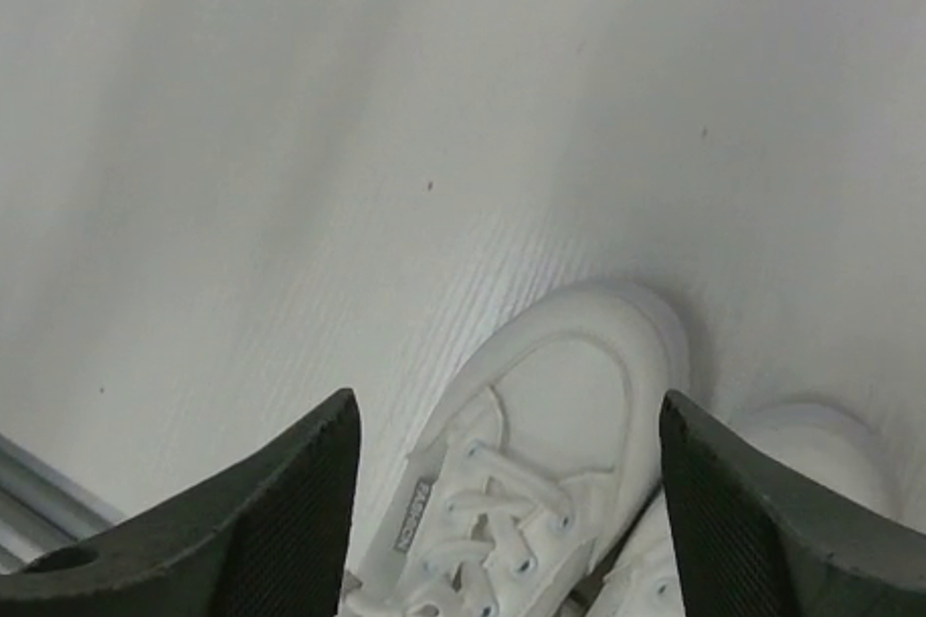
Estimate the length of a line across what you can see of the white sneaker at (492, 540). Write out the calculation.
Actual span: about 7.2 cm
Endpoints: (401, 482), (568, 589)
Span in the image = sqrt((568 - 401)^2 + (589 - 482)^2) = 198 px
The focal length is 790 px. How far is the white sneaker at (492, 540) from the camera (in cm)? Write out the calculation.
Depth = focal length * actual span / span in the image = 790 * 7.2 / 198 = 28.7 cm
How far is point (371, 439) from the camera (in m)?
0.350
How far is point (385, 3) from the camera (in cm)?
36.3
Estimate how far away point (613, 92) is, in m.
0.328
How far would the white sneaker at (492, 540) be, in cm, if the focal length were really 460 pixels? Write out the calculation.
Depth = focal length * actual span / span in the image = 460 * 7.2 / 198 = 16.7 cm
